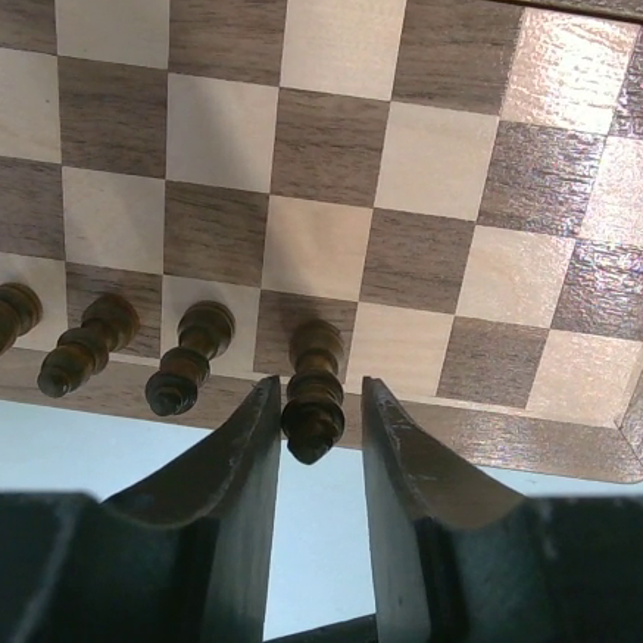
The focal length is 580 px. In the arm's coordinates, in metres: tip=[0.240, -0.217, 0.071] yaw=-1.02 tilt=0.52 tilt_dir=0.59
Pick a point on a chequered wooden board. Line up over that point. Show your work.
Chequered wooden board: at (458, 178)
Going straight down, the gripper lands at: (320, 377)
Error right in the picture ≈ 0.039 m
Error up in the picture ≈ 0.046 m
Picture right, in the arm's axes = (cos(yaw), sin(yaw)) = (cos(-1.02), sin(-1.02)) = (0.523, -0.852)
Picture up, in the arm's axes = (-sin(yaw), cos(yaw)) = (0.852, 0.523)
Move = error right · picture right + error up · picture up = 0.039 · (0.523, -0.852) + 0.046 · (0.852, 0.523) = (0.060, -0.009) m
Target = tip + move = (0.240, -0.217) + (0.060, -0.009) = (0.300, -0.226) m
Length of the move = √(0.060² + (-0.009)²) = 0.061 m
Lined up before moving (within 0.02 m)? 0.061 ≥ 0.02, so no
